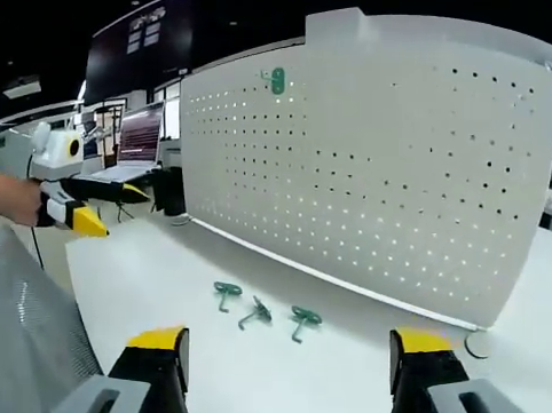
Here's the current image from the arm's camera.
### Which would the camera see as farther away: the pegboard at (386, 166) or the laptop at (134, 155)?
The laptop.

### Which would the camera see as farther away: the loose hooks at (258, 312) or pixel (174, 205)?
Pixel (174, 205).

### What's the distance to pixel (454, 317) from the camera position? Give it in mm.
253mm.

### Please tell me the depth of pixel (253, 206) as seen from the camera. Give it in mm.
458mm.

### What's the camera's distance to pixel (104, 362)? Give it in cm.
19.5cm.

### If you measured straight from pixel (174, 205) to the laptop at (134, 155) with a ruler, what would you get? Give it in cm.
38.3cm.

